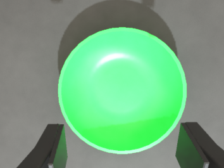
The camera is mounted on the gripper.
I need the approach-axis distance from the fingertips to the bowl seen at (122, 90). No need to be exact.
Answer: 0.10 metres
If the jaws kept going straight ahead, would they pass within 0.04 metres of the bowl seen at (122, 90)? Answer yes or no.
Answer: yes
